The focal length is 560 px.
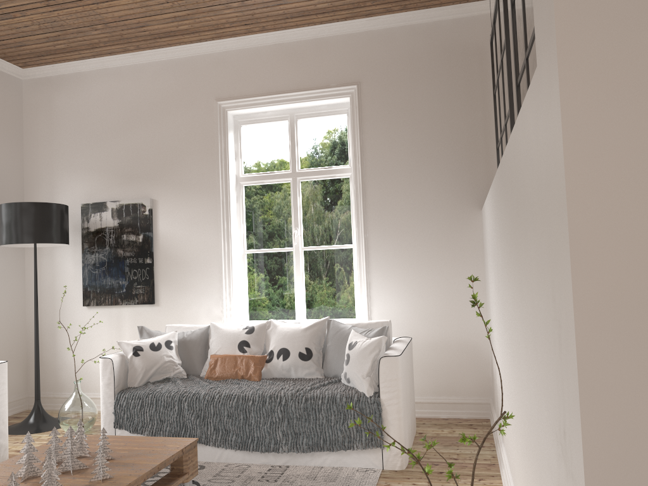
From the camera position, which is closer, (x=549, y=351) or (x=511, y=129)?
(x=549, y=351)

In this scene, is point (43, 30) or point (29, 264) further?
point (29, 264)

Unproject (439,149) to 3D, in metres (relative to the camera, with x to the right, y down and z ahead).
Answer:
(0.88, -0.71, 4.29)

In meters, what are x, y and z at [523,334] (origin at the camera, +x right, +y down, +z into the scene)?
(0.61, 0.28, 1.72)

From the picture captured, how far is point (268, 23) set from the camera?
14.5ft

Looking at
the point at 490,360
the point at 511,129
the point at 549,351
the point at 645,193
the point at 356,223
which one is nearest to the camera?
the point at 645,193

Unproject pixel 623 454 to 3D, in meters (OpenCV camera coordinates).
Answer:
(0.48, 0.34, 0.90)

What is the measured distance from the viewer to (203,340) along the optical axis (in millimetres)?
3988

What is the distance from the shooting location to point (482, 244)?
418cm

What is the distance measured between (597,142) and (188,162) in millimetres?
4206

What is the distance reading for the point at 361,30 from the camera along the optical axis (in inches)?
176

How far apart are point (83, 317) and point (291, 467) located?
2662 mm

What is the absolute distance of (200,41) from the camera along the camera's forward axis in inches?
185

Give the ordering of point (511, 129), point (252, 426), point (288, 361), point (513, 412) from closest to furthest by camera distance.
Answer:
point (513, 412), point (511, 129), point (252, 426), point (288, 361)

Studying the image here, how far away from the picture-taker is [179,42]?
4.70 meters

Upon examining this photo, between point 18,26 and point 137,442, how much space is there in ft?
10.9

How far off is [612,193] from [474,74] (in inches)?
142

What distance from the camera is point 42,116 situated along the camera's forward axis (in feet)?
16.9

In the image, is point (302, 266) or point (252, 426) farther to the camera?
point (302, 266)

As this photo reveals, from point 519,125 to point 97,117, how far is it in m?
4.39

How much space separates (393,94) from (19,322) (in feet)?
12.5

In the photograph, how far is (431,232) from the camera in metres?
4.28

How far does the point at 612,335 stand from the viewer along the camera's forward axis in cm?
91
